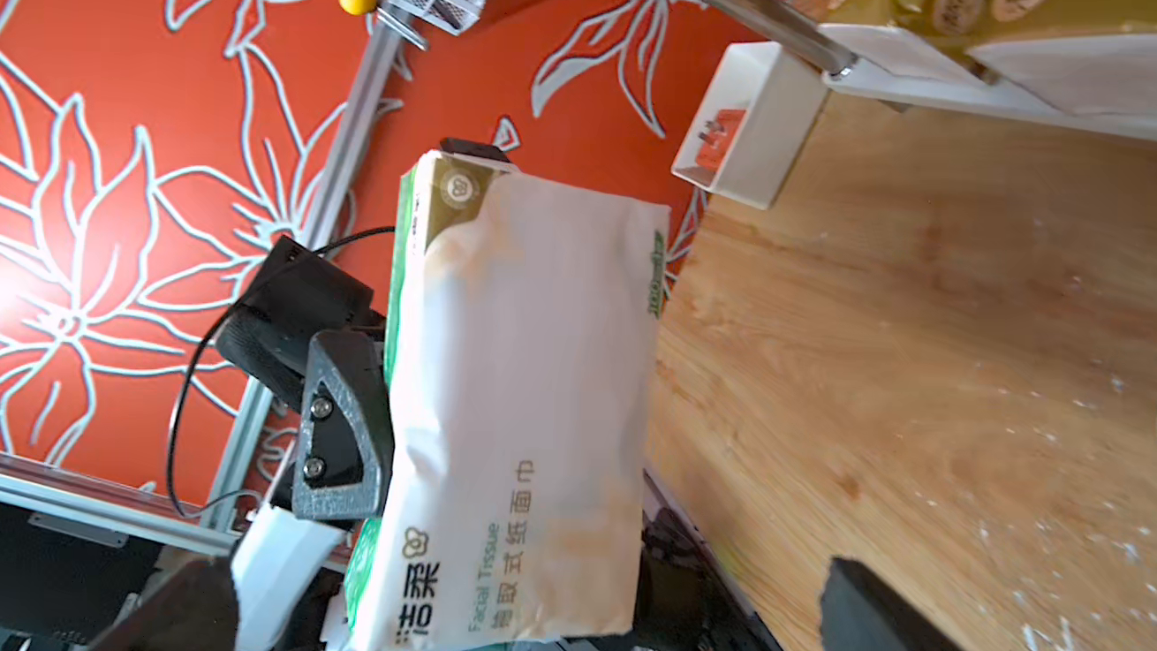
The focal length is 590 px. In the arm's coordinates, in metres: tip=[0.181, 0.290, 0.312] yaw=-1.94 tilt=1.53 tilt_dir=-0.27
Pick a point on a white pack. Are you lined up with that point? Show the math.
White pack: pixel (526, 302)
Spot straight below the gripper: below the picture
Gap right in the picture ≈ -0.019 m
Gap up in the picture ≈ 0.098 m
Picture right, in the arm's axes = (cos(yaw), sin(yaw)) = (cos(-1.94), sin(-1.94)) = (-0.361, -0.933)
Picture up, in the arm's axes = (-sin(yaw), cos(yaw)) = (0.933, -0.361)
Move = gap right * picture right + gap up * picture up = -0.019 * (-0.361, -0.933) + 0.098 * (0.933, -0.361) = (0.098, -0.018) m
Goal = tip + move = (0.181, 0.290) + (0.098, -0.018) = (0.279, 0.272) m
Length of the move = sqrt(0.098^2 + (-0.018)^2) = 0.100 m
Lined up (within 0.02 m)? 0.100 >= 0.02, so no
